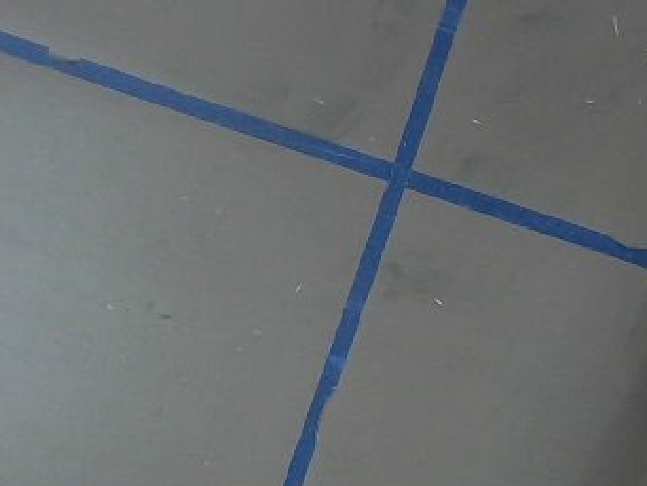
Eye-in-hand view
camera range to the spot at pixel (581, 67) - 45.6 cm
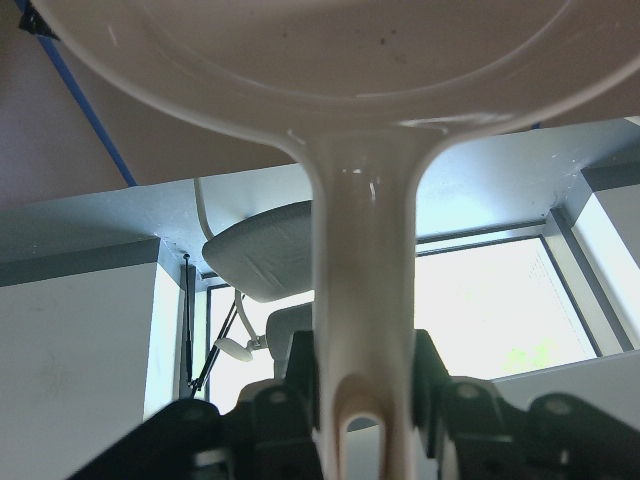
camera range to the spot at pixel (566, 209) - 215.2 cm
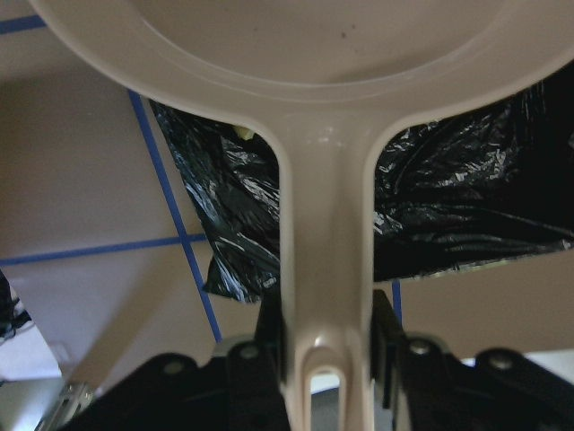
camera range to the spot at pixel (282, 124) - 14.4 cm
